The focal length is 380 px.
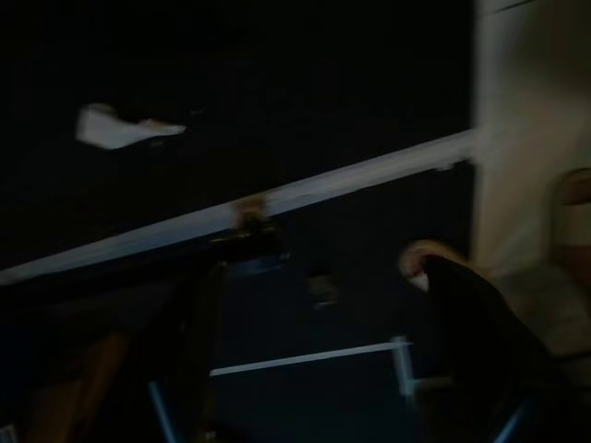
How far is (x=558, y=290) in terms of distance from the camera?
86.6 centimetres

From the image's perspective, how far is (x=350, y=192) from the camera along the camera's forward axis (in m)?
0.555

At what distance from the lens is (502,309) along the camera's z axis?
7.8 cm

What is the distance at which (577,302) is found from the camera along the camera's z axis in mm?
876

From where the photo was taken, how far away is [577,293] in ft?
2.858

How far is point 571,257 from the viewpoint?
82.6 cm

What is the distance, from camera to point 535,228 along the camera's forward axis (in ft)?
2.571
